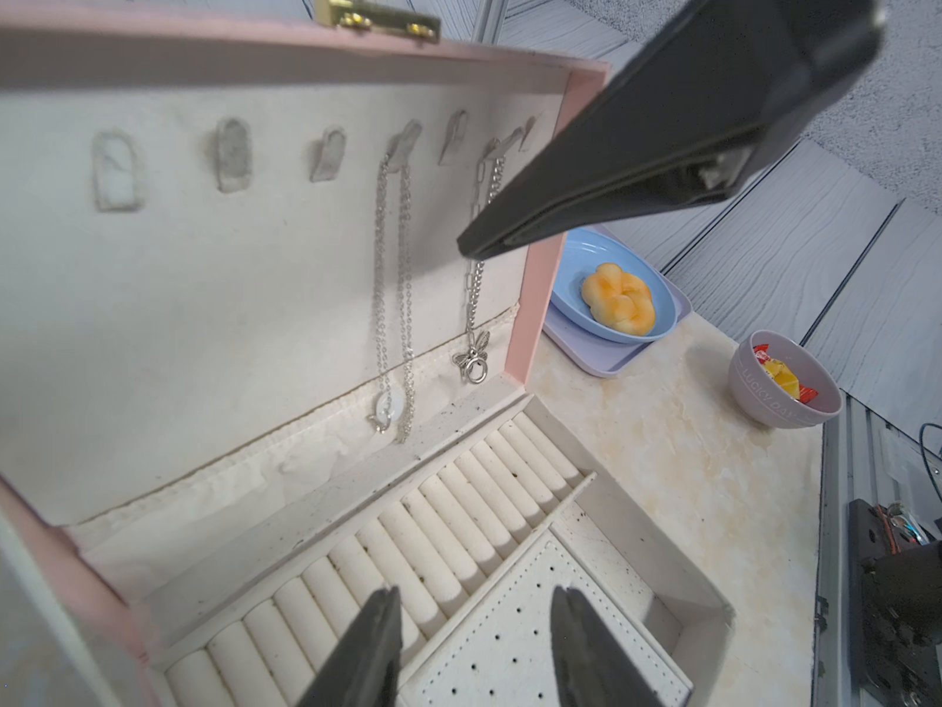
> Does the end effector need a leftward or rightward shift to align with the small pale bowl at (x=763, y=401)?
Right
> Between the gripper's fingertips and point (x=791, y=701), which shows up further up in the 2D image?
The gripper's fingertips
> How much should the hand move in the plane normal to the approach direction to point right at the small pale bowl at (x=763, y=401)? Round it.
0.31 m to the right, 0.12 m down
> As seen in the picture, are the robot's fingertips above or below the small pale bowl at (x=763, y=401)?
Below
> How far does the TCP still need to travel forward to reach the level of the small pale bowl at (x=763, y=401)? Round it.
0.30 m
